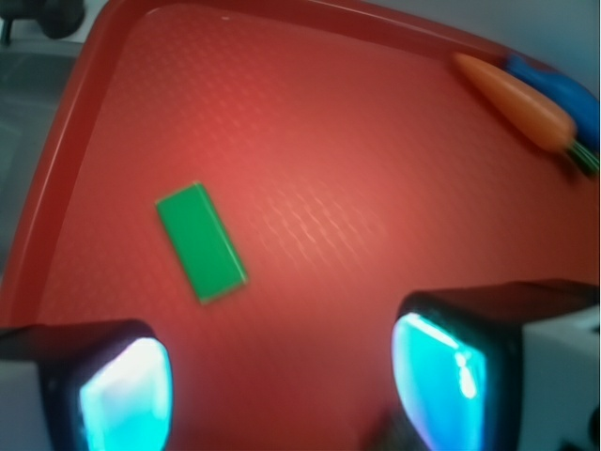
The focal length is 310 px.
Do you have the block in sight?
yes
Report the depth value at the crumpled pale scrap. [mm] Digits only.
no crumpled pale scrap in view
